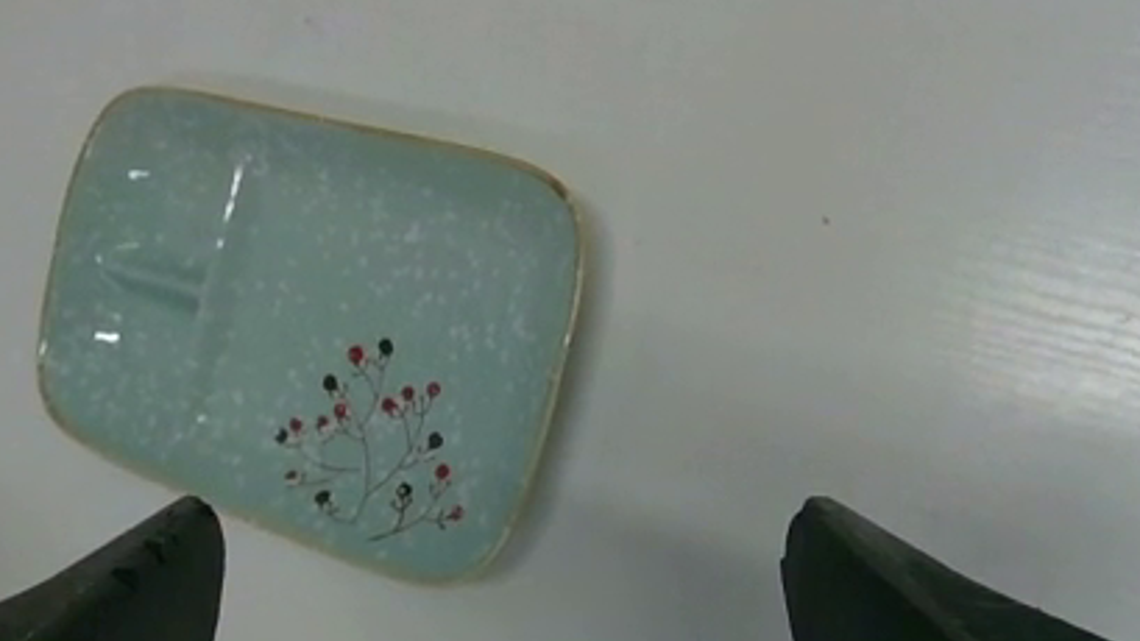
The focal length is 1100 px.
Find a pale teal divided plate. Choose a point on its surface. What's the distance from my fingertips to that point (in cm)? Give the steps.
Where the fingertips would meet: at (500, 528), depth ≈ 14.9 cm
Pale teal divided plate: at (313, 319), depth ≈ 35.3 cm
Ahead = object depth - fingertip depth = 35.3 - 14.9 = 20.4 cm
Right of the fingertips ≈ -6.3 cm
Down from the fingertips ≈ -3.5 cm
Straight-line distance = sqrt(ahead^2 + right^2 + down^2) = sqrt(20.4^2 + (-6.3)^2 + (-3.5)^2) = 21.6 cm
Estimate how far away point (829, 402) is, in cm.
29.9
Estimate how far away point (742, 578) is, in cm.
30.7
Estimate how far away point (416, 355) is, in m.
0.336
